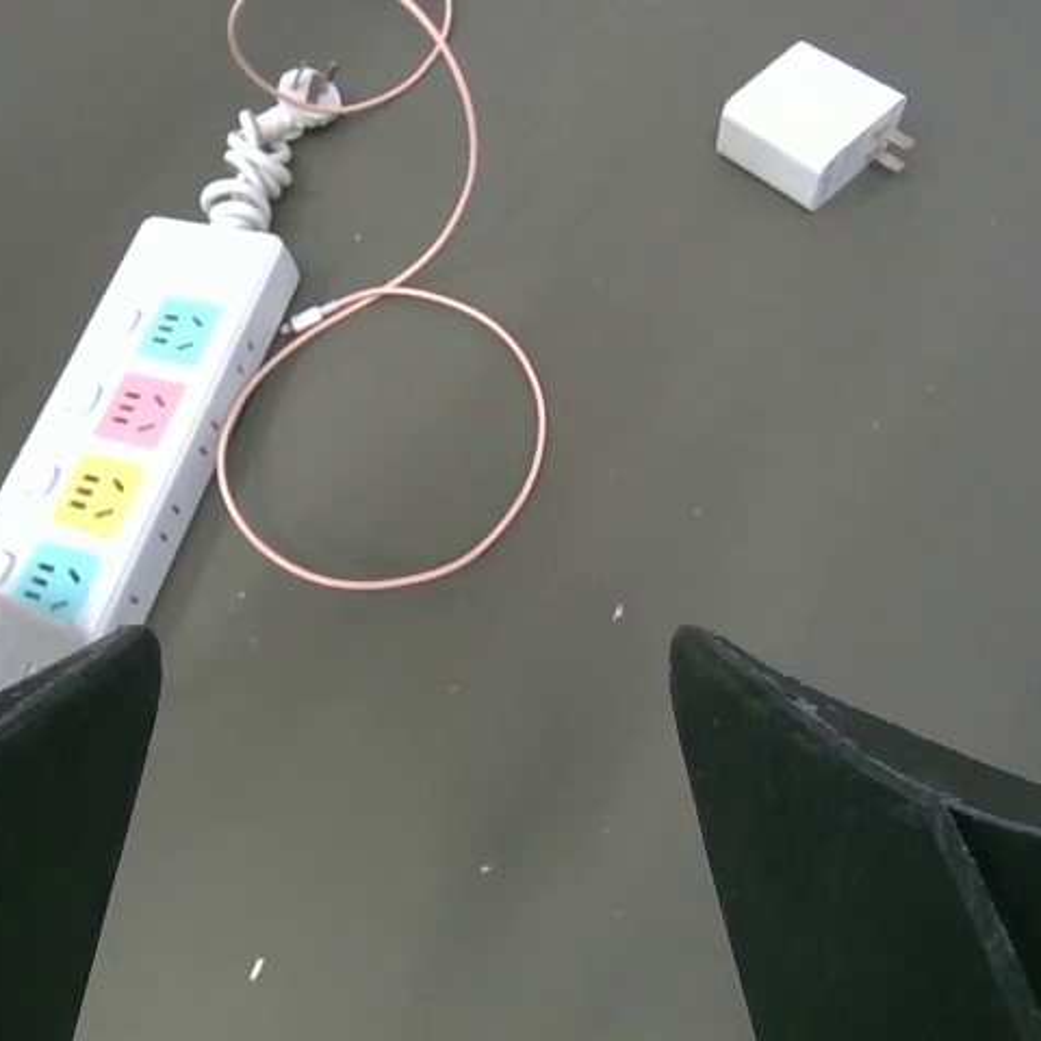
Q: Should a centred tool travel towards or away from the right side of the frame to grab the power strip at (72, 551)?
A: Away from
Q: If this photo were printed on thin paper, held up to a light and viewed from the back, on which side would the power strip be: left or right?
A: Right
